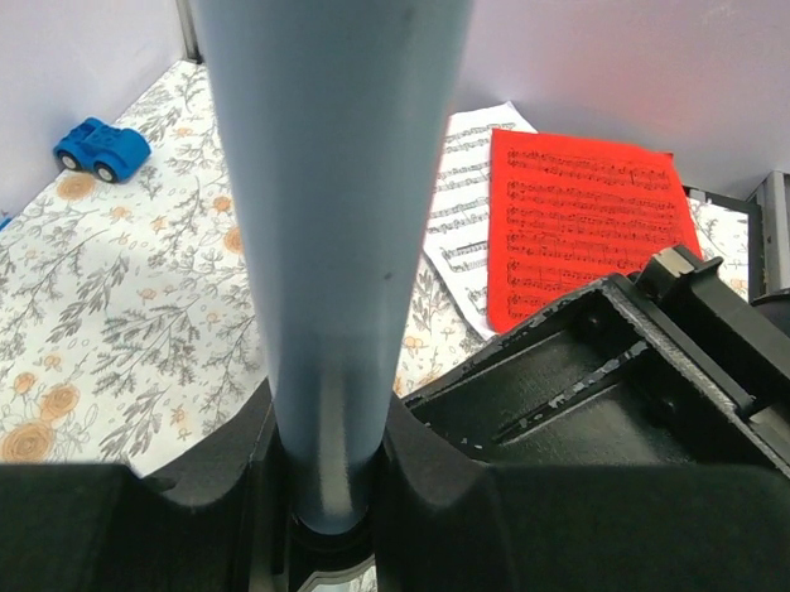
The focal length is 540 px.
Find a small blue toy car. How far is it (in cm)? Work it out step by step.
Pixel: (106, 150)
Edge pixels: (94, 172), (109, 127)
Size in pixels = √((109 - 94)² + (172 - 127)²) = 47 px
True size ≈ 5.1 cm
Depth = focal length × true size / size in pixels = 540 × 5.1 / 47 = 58.6 cm
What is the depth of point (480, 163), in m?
0.61
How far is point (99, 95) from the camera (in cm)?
62.7
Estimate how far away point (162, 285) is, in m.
0.51
